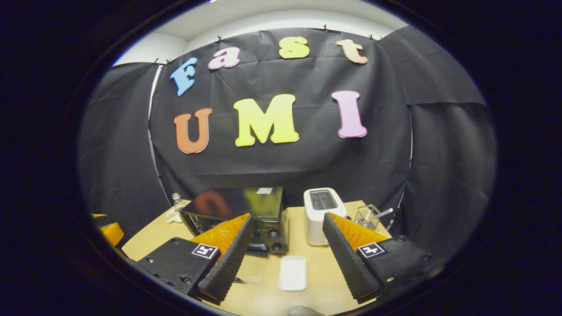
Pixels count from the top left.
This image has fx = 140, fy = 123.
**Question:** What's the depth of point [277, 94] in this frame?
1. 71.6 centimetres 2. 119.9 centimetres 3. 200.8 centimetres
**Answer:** 1

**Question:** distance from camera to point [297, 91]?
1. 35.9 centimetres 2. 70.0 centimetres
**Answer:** 2

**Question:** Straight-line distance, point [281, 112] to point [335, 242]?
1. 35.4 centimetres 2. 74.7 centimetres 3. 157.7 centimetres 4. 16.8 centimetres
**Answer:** 2

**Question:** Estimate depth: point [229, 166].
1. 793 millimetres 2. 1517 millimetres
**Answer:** 1

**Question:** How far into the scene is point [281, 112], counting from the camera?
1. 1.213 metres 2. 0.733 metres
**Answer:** 2

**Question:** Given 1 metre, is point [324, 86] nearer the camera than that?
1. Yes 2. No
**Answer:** 1

